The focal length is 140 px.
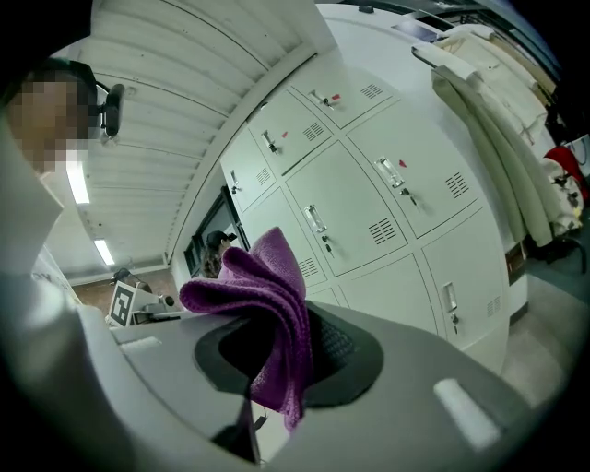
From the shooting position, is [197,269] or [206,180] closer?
[206,180]

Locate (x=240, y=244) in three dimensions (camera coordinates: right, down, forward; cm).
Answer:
(-75.1, 15.7, 187.3)

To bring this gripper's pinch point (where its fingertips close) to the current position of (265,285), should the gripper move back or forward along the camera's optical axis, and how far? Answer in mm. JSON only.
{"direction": "back", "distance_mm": 23}

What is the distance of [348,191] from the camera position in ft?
1.446

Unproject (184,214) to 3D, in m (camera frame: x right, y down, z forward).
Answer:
(-2.118, -0.374, 2.295)

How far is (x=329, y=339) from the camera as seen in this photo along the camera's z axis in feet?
0.208

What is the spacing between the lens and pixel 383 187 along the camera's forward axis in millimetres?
383

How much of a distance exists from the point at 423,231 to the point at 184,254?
14.806 ft

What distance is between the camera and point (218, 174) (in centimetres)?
181.5

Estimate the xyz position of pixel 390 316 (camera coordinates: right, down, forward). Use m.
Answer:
(0.331, 0.286, 0.380)

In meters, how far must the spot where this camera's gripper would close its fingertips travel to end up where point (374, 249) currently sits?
0.402

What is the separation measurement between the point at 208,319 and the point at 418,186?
21.28 inches

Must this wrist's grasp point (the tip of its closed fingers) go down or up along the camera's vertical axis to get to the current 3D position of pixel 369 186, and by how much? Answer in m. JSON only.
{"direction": "up", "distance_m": 0.205}

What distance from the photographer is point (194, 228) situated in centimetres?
267.6

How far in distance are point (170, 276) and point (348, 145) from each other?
5.324 meters

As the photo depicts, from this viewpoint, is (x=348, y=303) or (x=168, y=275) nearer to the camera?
(x=348, y=303)

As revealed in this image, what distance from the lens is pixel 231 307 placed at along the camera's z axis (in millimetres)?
70

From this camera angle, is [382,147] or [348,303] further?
[348,303]

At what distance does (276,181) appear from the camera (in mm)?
584

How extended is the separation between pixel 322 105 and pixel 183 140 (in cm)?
186.9

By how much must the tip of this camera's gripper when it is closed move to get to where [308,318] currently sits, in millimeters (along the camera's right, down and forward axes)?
(16, 1, -26)

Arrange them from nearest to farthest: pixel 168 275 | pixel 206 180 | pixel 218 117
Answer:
pixel 218 117 → pixel 206 180 → pixel 168 275

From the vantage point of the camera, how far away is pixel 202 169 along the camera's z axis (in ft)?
5.827

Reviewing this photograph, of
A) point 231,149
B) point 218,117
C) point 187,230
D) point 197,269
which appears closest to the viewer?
point 231,149

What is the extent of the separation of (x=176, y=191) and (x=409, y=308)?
10.004 feet

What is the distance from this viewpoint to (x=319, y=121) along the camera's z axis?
468 mm

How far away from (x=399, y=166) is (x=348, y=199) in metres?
0.199
